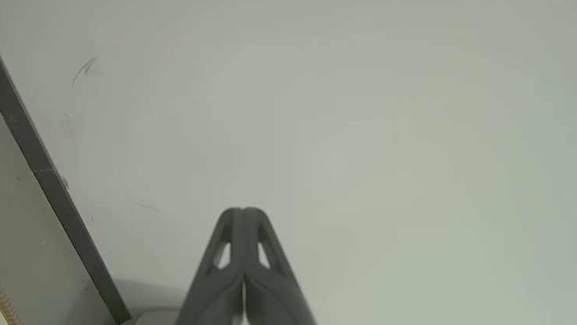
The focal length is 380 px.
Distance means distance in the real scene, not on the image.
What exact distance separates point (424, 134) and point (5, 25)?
2.035 feet

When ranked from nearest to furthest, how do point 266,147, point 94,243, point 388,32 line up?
point 388,32 < point 266,147 < point 94,243

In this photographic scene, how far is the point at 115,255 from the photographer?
72.5cm

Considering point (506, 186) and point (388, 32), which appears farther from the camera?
point (506, 186)

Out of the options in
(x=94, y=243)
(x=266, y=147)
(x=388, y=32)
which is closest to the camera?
(x=388, y=32)

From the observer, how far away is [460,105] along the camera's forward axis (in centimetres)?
55.8

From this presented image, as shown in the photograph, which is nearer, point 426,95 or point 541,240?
point 426,95

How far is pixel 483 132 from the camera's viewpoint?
57.9 cm

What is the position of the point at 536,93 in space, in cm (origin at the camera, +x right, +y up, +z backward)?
(33.7, 9.4, -54.8)

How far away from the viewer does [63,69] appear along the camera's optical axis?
1.735 feet

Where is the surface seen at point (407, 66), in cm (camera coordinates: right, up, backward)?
(15.9, 12.8, -52.9)

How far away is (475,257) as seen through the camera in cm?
70.0

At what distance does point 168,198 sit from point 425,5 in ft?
1.581

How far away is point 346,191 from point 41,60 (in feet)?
1.659

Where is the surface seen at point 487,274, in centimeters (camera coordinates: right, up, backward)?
(35.9, -20.4, -72.0)

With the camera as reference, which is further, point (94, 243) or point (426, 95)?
point (94, 243)

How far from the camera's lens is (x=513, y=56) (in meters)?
0.523

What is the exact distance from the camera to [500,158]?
1.972ft

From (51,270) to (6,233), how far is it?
0.411ft

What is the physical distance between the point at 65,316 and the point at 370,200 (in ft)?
1.956

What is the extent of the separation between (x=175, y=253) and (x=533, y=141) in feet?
2.032

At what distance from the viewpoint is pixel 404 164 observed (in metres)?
0.608

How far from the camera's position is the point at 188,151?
0.599 meters
